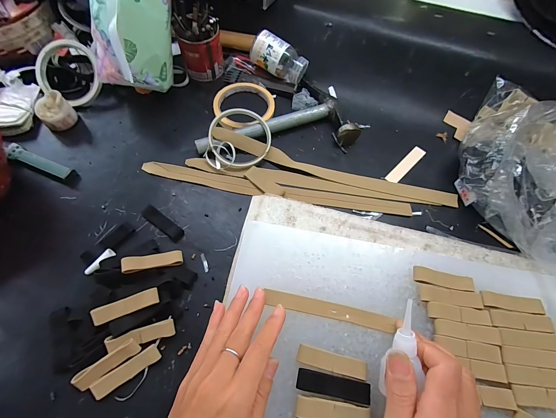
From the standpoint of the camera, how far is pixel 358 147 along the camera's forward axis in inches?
16.31

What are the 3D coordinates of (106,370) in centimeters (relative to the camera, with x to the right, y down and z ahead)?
(-16.5, 15.5, 26.2)

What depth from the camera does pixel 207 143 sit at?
14.77 inches

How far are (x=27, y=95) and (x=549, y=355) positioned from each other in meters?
0.70

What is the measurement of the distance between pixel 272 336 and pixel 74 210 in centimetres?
30.1

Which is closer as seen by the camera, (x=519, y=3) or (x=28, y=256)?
(x=28, y=256)

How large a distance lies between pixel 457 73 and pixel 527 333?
1.217 feet

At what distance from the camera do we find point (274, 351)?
0.25m

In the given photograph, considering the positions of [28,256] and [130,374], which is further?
[28,256]

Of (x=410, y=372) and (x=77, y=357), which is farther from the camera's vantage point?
(x=77, y=357)

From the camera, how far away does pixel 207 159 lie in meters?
0.37

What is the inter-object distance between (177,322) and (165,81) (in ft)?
1.06

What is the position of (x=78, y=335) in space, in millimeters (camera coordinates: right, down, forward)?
(-201, 127, 276)

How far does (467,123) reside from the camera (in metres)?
0.43

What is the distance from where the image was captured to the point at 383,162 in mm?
404

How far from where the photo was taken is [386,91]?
44.7 centimetres

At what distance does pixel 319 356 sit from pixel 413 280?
0.12 m

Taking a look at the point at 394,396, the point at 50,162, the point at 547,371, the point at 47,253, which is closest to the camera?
the point at 394,396

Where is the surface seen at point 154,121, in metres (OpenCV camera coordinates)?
(-0.187, -0.132, 0.415)

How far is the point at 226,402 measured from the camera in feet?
0.61

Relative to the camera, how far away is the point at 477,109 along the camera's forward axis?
429 millimetres

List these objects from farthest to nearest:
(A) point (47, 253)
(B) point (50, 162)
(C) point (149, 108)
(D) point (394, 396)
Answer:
(C) point (149, 108)
(B) point (50, 162)
(A) point (47, 253)
(D) point (394, 396)

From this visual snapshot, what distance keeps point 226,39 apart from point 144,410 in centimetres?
49.7
